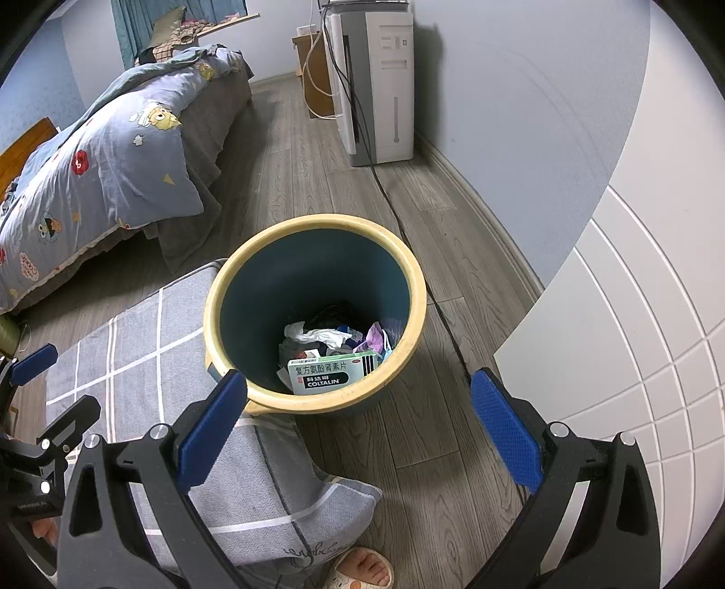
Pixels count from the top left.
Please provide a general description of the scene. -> The photo shows a bedroom in which a dark bin with a pale yellow rim holds assorted rubbish and a small printed box. A bed with patterned blue-grey bedding stands to the left, and a tall white and grey appliance stands near the wall at the back. Gripper fingers with blue pads extend into the foreground, and a person's foot in a sandal is visible at the bottom.
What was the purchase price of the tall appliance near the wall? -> The photo cannot show its price.
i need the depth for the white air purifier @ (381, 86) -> approximately 68.2 cm
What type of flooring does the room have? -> The room has grey-brown wood-look plank flooring.
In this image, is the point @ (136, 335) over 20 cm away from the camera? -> yes
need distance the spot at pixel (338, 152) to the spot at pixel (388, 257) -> approximately 85.1 cm
